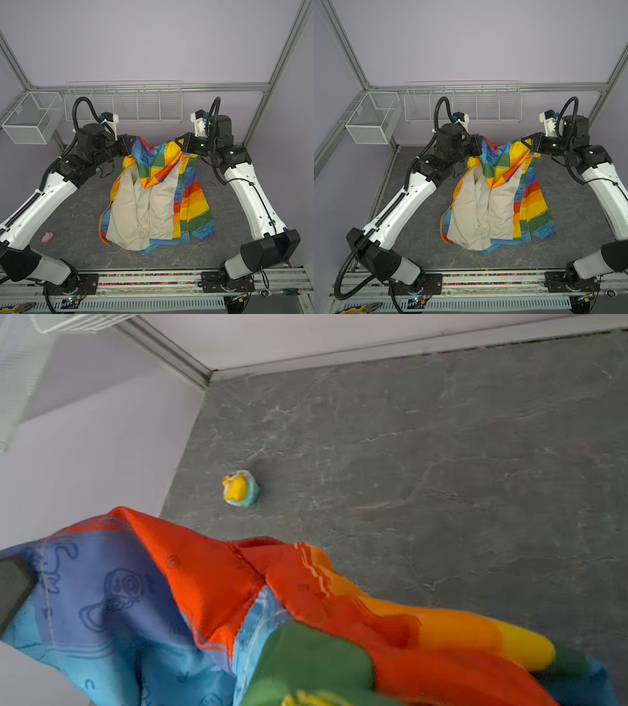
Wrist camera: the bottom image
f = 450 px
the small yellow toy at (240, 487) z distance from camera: 60 centimeters
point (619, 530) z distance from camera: 37 centimeters
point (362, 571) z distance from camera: 50 centimeters
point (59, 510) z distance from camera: 71 centimeters
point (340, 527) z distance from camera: 54 centimeters
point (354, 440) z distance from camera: 57 centimeters
